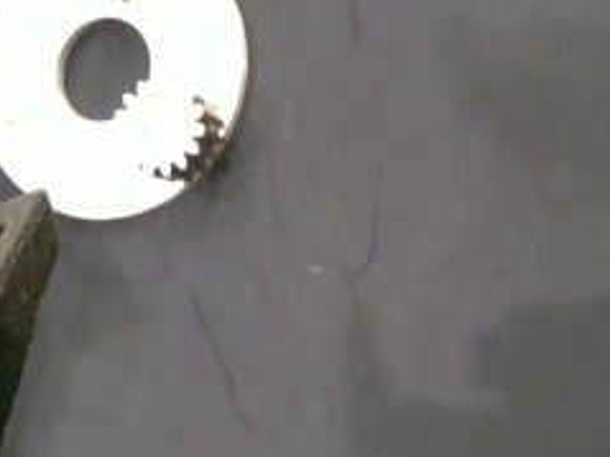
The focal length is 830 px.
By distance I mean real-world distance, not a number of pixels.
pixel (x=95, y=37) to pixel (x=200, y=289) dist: 13.2 centimetres
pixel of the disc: (x=208, y=49)
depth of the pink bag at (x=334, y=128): Not found
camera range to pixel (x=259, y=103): 37.2 centimetres
